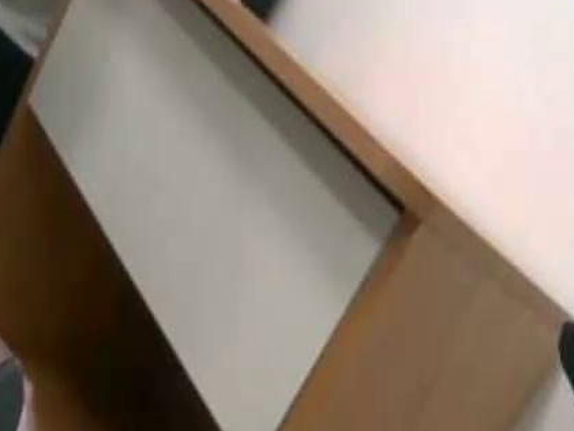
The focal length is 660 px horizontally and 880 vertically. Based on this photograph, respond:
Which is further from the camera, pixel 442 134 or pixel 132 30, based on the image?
pixel 442 134

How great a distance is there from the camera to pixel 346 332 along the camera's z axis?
38.0cm

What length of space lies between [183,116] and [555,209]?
0.372 meters

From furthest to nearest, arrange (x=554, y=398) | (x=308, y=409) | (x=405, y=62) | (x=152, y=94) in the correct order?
(x=405, y=62) → (x=554, y=398) → (x=152, y=94) → (x=308, y=409)

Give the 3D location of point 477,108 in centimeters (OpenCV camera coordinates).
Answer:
(19.8, -8.2, 71.4)

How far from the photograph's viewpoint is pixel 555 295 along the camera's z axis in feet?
2.071

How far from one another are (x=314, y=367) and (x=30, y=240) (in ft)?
1.336

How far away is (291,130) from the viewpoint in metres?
0.420

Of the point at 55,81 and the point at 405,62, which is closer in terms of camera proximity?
the point at 55,81

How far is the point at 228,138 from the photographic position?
451mm

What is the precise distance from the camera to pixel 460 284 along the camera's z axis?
0.427 m

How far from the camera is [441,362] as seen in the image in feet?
1.517

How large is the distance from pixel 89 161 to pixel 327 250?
247 mm

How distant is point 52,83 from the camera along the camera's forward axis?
0.600 meters

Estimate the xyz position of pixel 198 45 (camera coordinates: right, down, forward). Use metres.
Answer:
(-0.064, -0.091, 0.484)

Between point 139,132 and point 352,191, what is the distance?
7.76 inches

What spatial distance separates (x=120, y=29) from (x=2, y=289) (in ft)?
0.893

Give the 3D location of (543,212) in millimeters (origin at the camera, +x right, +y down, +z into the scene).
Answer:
(245, -1, 654)

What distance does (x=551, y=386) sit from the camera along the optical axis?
615mm

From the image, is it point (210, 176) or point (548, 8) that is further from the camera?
point (548, 8)

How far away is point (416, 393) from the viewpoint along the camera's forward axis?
46.0 cm

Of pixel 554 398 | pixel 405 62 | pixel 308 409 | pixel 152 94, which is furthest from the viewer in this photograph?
pixel 405 62

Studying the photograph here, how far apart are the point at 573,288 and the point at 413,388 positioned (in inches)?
9.81
